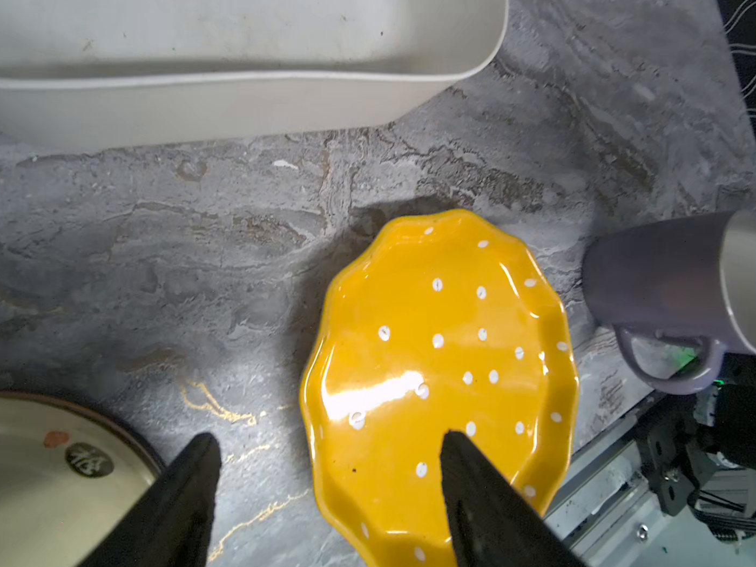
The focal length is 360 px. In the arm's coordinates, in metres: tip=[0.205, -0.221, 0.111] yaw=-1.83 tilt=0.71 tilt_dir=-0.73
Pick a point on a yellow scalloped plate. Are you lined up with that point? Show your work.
Yellow scalloped plate: pixel (443, 345)
Where the gripper would land, going straight down: (254, 384)
Error right in the image ~ 0.114 m
Error up in the image ~ 0.017 m
Image right, in the arm's axes = (cos(yaw), sin(yaw)) = (cos(-1.83), sin(-1.83)) = (-0.256, -0.967)
Image up, in the arm's axes = (-sin(yaw), cos(yaw)) = (0.967, -0.256)
Move = error right * image right + error up * image up = 0.114 * (-0.256, -0.967) + 0.017 * (0.967, -0.256) = (-0.013, -0.115) m
Goal = tip + move = (0.205, -0.221) + (-0.013, -0.115) = (0.192, -0.336) m
Length of the move = sqrt((-0.013)**2 + (-0.115)**2) = 0.116 m
Lined up (within 0.02 m)? 0.116 >= 0.02, so no
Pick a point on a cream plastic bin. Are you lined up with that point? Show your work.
Cream plastic bin: pixel (100, 46)
Where the gripper would land, going straight down: (254, 384)
Error right in the image ~ -0.082 m
Error up in the image ~ 0.158 m
Image right, in the arm's axes = (cos(yaw), sin(yaw)) = (cos(-1.83), sin(-1.83)) = (-0.256, -0.967)
Image up, in the arm's axes = (-sin(yaw), cos(yaw)) = (0.967, -0.256)
Move = error right * image right + error up * image up = -0.082 * (-0.256, -0.967) + 0.158 * (0.967, -0.256) = (0.174, 0.039) m
Goal = tip + move = (0.205, -0.221) + (0.174, 0.039) = (0.379, -0.182) m
Length of the move = sqrt(0.174**2 + 0.039**2) = 0.178 m
Lined up (within 0.02 m)? 0.178 >= 0.02, so no
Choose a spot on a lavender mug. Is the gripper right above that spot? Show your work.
Lavender mug: pixel (687, 282)
Where the gripper would land, going straight down: (254, 384)
Error right in the image ~ 0.258 m
Error up in the image ~ 0.052 m
Image right, in the arm's axes = (cos(yaw), sin(yaw)) = (cos(-1.83), sin(-1.83)) = (-0.256, -0.967)
Image up, in the arm's axes = (-sin(yaw), cos(yaw)) = (0.967, -0.256)
Move = error right * image right + error up * image up = 0.258 * (-0.256, -0.967) + 0.052 * (0.967, -0.256) = (-0.016, -0.263) m
Goal = tip + move = (0.205, -0.221) + (-0.016, -0.263) = (0.189, -0.484) m
Length of the move = sqrt((-0.016)**2 + (-0.263)**2) = 0.263 m
Lined up (within 0.02 m)? 0.263 >= 0.02, so no
